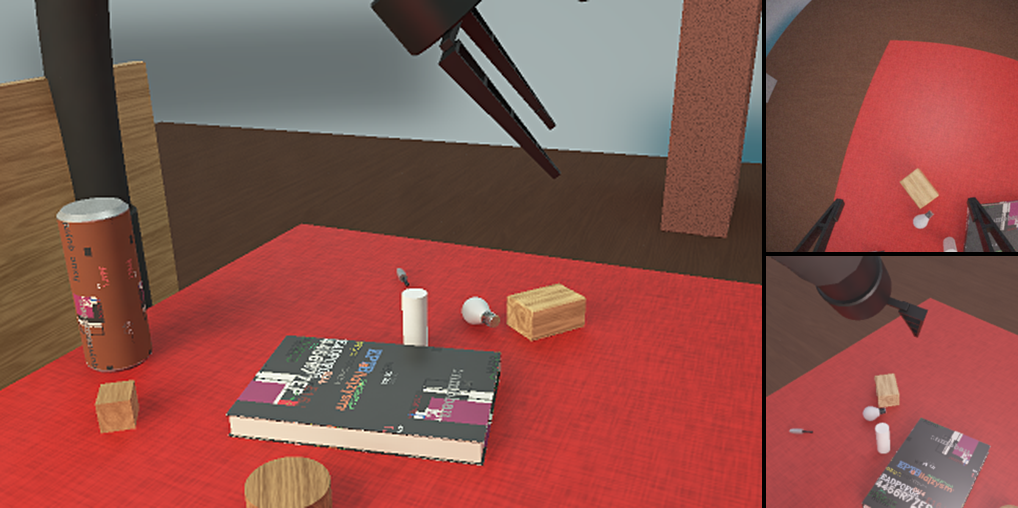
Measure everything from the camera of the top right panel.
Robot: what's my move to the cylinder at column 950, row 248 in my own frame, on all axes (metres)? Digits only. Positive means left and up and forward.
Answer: -0.066, -0.138, 0.020
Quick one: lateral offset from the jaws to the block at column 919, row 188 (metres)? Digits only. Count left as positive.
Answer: -0.019
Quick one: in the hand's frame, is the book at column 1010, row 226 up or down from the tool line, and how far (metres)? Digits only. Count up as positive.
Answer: -0.133
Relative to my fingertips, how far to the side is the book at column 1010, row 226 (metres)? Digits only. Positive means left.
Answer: -0.179
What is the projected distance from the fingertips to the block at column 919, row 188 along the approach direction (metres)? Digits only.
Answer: 0.100
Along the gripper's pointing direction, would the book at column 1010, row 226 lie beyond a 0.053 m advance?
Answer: no
